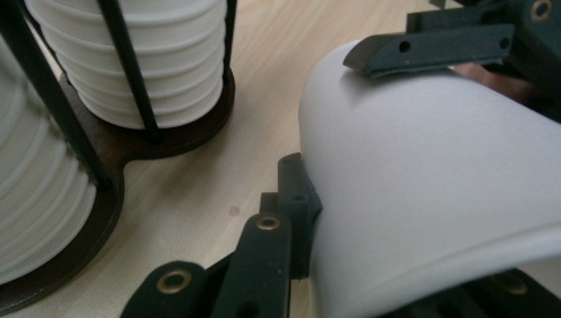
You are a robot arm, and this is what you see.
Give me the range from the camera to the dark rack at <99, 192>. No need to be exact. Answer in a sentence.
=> In camera coordinates, the dark rack at <99, 192> has a depth of 15 cm.
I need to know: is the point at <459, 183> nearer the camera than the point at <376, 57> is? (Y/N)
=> Y
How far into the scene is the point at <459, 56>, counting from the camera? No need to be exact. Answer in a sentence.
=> The range from the camera to the point at <459, 56> is 9 cm.
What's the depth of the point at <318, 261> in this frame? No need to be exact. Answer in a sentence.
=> Looking through the camera, the point at <318, 261> is about 8 cm away.
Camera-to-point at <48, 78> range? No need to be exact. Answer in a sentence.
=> In this image, the depth of the point at <48, 78> is roughly 9 cm.
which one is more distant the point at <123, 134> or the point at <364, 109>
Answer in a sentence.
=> Checking the point at <123, 134> against the point at <364, 109>, the farther from the camera turns out to be the point at <123, 134>.
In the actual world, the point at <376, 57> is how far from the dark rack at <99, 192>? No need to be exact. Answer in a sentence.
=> The distance separating the point at <376, 57> and the dark rack at <99, 192> is roughly 15 cm.
